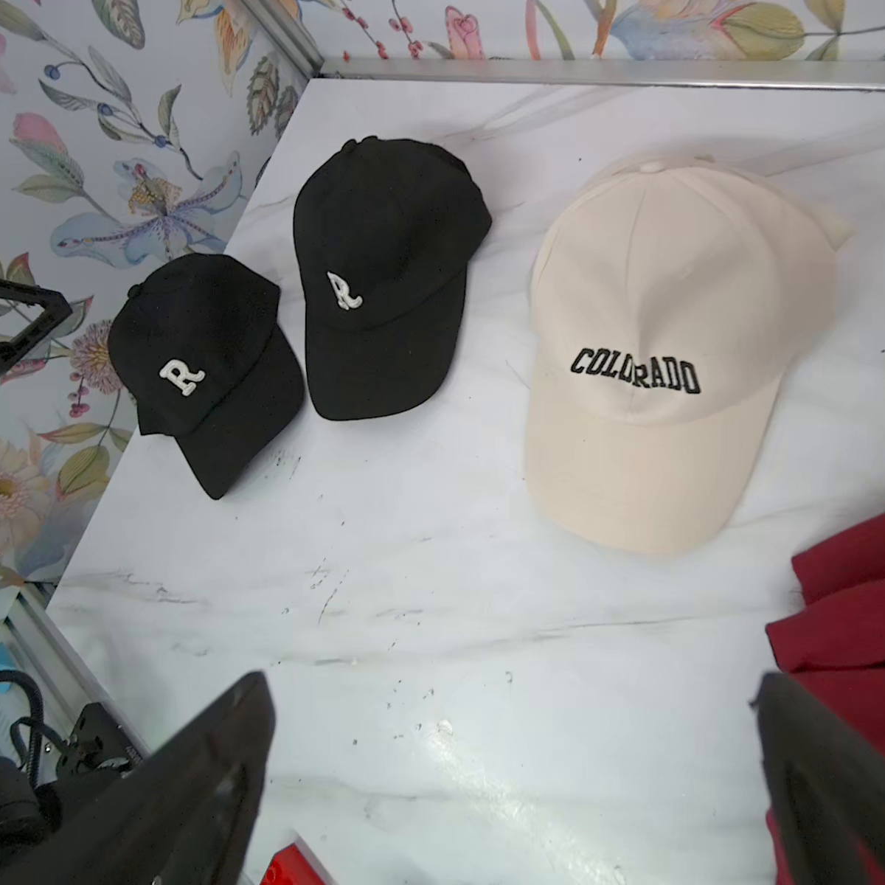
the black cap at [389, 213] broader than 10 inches no
